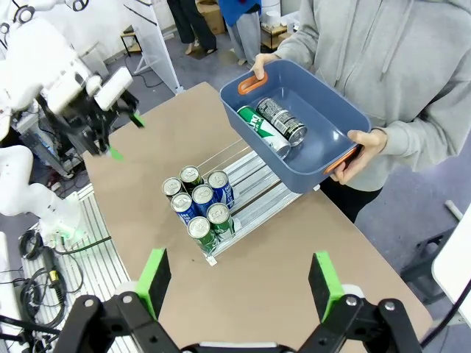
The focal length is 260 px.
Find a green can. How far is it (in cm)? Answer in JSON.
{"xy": [200, 231], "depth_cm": 57.8}
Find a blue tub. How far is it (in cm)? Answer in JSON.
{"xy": [329, 117], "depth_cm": 53.5}
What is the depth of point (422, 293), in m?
1.256
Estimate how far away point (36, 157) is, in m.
2.200
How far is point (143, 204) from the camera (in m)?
0.793
